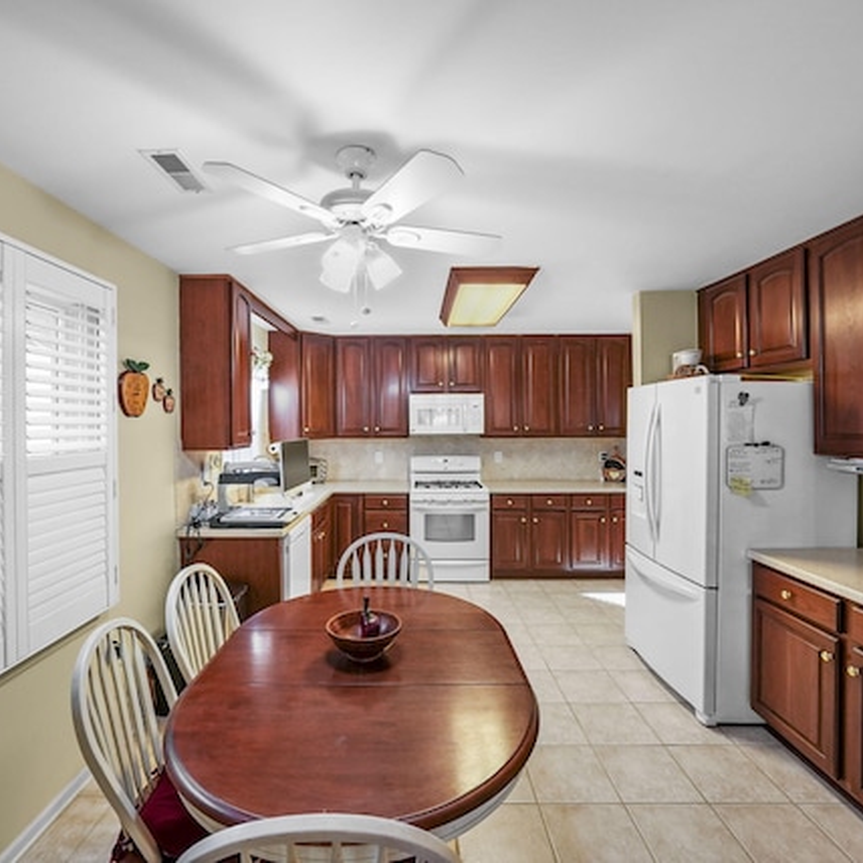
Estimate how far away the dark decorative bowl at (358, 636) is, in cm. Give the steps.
Opposite edges: (325, 629), (401, 629)
Physical span ≈ 23.3 cm
Span in pixels = 401 − 325 = 76 px
Focal length ≈ 500 px
Distance from the camera = focal length × physical span ÷ span in pixels = 500 × 23.3 ÷ 76 = 153.3 cm
